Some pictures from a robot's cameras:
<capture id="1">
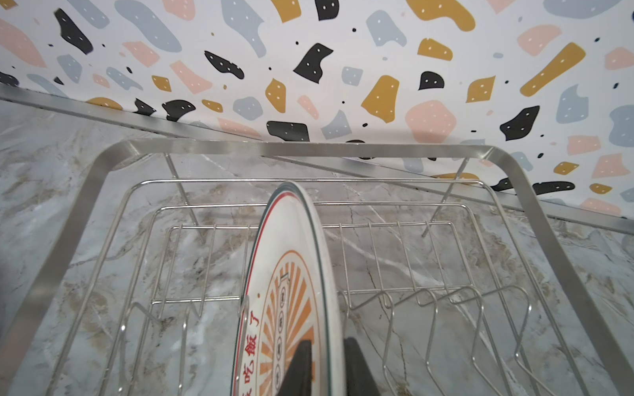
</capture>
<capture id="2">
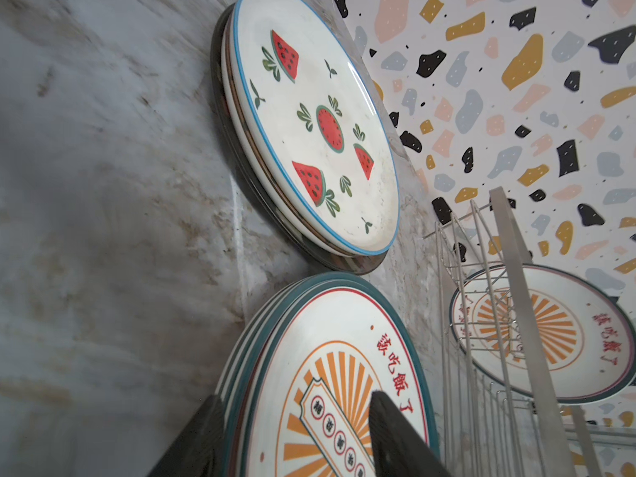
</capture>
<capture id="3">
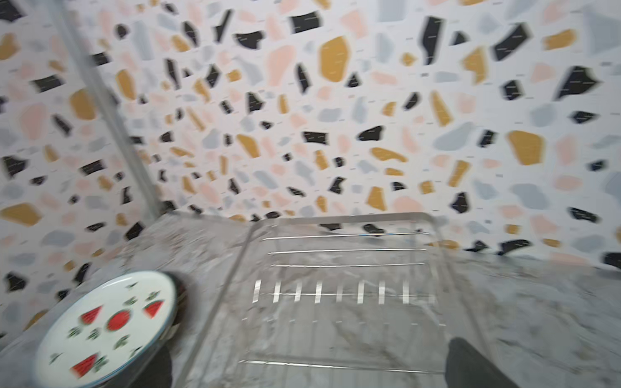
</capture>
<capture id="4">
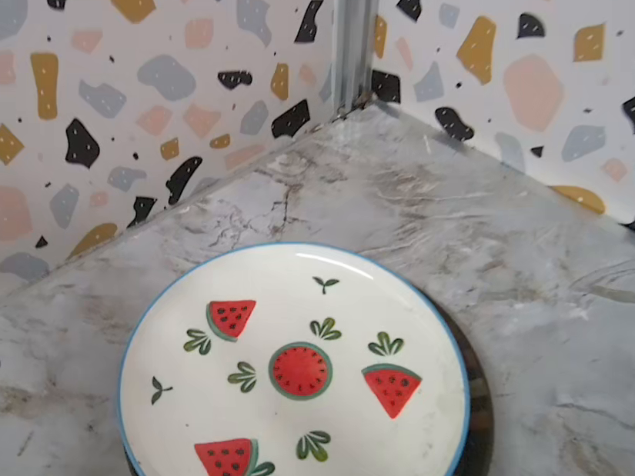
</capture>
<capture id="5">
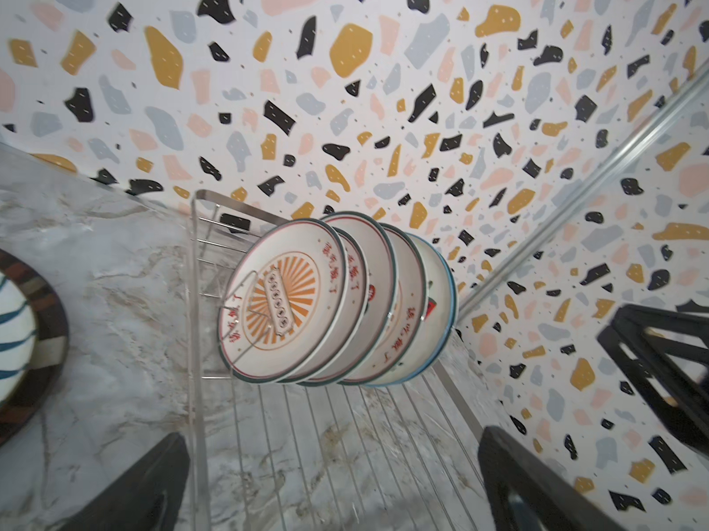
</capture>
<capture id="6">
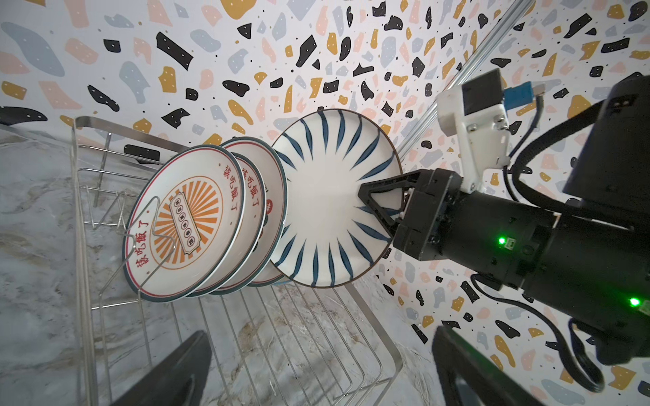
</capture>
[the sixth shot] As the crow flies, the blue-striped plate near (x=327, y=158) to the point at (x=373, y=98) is 446 millimeters.
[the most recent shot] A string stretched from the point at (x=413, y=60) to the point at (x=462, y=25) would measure 165 millimeters.
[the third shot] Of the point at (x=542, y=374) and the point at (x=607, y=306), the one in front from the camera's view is the point at (x=542, y=374).
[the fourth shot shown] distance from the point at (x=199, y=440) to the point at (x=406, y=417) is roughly 120 millimeters
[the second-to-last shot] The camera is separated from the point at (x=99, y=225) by 361 millimeters.
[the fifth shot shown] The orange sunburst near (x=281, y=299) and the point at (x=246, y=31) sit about 341 millimeters from each other.
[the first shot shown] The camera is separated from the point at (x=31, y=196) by 289 millimeters.
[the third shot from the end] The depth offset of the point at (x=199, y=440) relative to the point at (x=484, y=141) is -289 millimeters.
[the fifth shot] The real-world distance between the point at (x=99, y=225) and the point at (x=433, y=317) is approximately 428 millimeters.
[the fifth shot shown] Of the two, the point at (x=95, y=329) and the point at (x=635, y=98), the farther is the point at (x=635, y=98).
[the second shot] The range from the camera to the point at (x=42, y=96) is 115 millimeters.
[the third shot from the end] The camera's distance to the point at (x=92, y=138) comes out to 466 millimeters.
